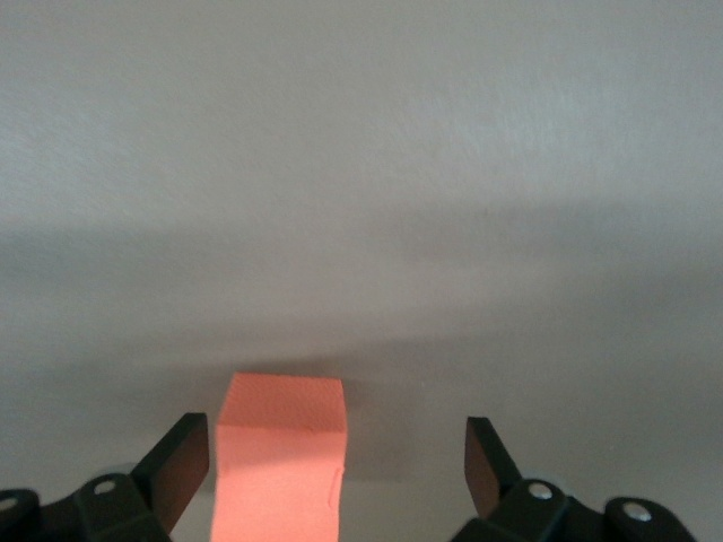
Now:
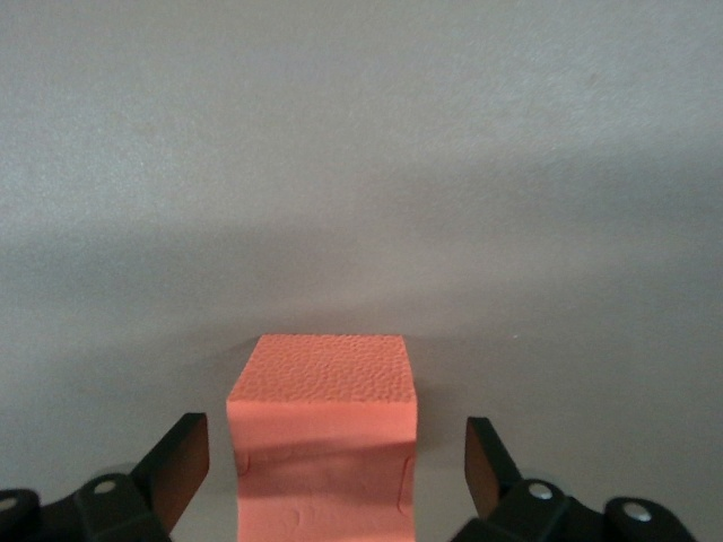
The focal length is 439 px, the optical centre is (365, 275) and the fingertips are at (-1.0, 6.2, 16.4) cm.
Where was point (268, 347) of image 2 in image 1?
[241, 383]
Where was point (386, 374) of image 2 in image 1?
[326, 410]
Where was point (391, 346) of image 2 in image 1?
[332, 386]
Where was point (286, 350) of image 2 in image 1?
[255, 385]
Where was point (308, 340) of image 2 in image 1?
[270, 378]
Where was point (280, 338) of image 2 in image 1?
[249, 376]
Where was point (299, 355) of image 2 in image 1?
[265, 389]
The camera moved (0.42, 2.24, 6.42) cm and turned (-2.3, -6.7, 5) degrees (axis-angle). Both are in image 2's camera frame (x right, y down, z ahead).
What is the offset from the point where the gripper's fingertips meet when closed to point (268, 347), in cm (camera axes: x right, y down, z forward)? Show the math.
Same point in image 1: (241, 383)
Lens distortion: small
With the camera's turn undone = (241, 383) rotated by (2.3, 6.7, -5) degrees = (304, 370)
Disparity in x = 304 - 268 = 36 px
Pixels from centre = 304 - 365 = -61 px
Depth = (focal length * move right - pixels from centre * move ahead) / disparity = (439 * 0.42 - (-61) * 6.42) / 36 = (184.38 - (-391.62)) / 36 = 576 / 36 = 16.0 cm
Right of the camera = (x - centre x) * depth / focal length = (268 - 365) * 16.0 / 439 = -3.5 cm
Down from the camera = (y - centre y) * depth / focal length = (347 - 275) * 16.0 / 439 = 2.6 cm
From the fingertips = (right, down, depth) - fingertips = (-3.5, 2.6, 16.0) - (-1.0, 6.2, 16.4) = (-2.5, -3.6, -0.4) cm
Is that point where the fingertips would close? no
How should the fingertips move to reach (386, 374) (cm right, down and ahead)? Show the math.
Same point in image 1: (326, 410)
Lens distortion: small
With the camera's turn undone = (326, 410) rotated by (2.3, 6.7, -5) degrees = (389, 391)
Disparity in y = 391 - 374 = 17 px
Pixels from centre = 391 - 275 = 116 px
Depth = (focal length * move down - pixels from centre * move ahead) / disparity = (439 * 2.24 - 116 * 6.42) / 17 = (983.36 - 744.72) / 17 = 238.64 / 17 = 14.0 cm
Right of the camera = (x - centre x) * depth / focal length = (386 - 365) * 14.0 / 439 = 0.7 cm
Down from the camera = (y - centre y) * depth / focal length = (374 - 275) * 14.0 / 439 = 3.2 cm
From the fingertips = (right, down, depth) - fingertips = (0.7, 3.2, 14.0) - (-1.0, 6.2, 16.4) = (1.7, -3.0, -2.4) cm
Is that point where the fingertips would close? no
